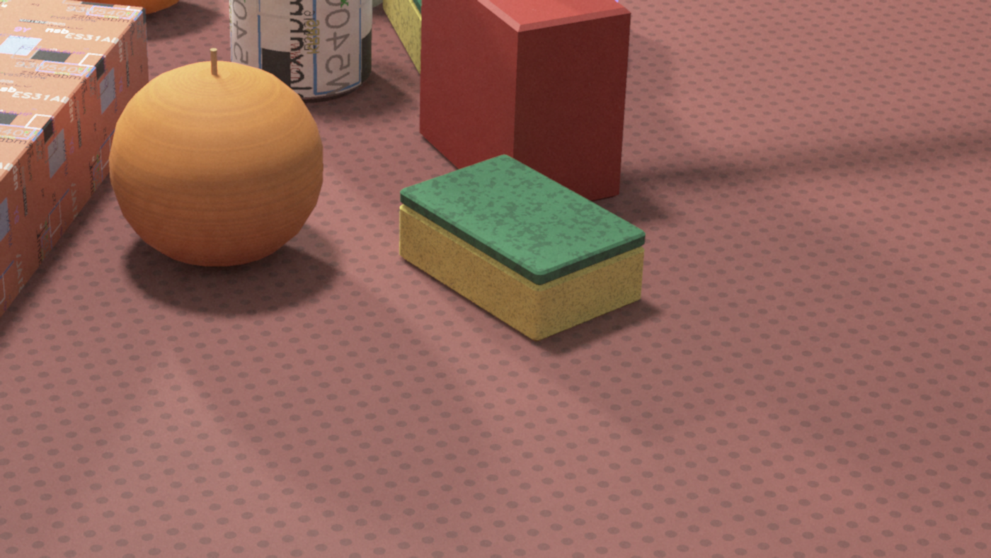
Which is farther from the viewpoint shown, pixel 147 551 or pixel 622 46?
pixel 622 46

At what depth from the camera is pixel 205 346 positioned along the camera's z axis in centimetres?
81.8

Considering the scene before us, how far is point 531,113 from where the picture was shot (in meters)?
0.894

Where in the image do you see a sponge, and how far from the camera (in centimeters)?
(522,246), 83.0 centimeters

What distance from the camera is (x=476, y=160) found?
3.062ft

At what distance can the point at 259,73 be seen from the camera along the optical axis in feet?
2.803

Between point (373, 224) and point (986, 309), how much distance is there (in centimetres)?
25.1

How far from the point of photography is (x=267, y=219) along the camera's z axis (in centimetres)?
83.8

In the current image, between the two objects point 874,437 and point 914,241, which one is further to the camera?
point 914,241

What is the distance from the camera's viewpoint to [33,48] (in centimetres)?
92.1

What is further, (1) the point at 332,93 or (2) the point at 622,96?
(1) the point at 332,93

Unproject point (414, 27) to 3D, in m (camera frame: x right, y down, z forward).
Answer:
(-0.039, -0.120, 1.040)

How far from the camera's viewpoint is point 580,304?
2.736ft

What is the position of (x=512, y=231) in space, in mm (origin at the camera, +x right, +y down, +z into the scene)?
(7, -18, 840)

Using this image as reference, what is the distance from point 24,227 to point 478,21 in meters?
0.204

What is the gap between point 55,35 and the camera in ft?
3.062

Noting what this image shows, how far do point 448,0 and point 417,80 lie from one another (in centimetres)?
11.5

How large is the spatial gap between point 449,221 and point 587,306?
6.3 centimetres
